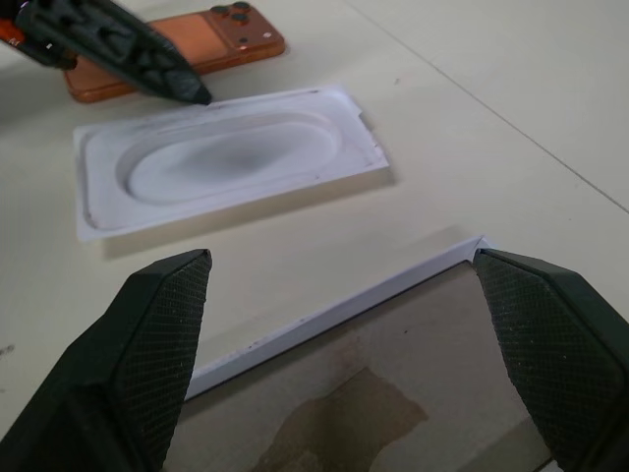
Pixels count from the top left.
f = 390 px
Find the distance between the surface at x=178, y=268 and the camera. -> about 0.081 m
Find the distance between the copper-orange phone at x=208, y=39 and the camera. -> about 0.289 m
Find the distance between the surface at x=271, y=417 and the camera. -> about 0.138 m
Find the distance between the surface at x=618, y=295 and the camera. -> about 0.178 m
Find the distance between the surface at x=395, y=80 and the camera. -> about 0.284 m
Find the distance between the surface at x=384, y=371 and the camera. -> about 0.151 m
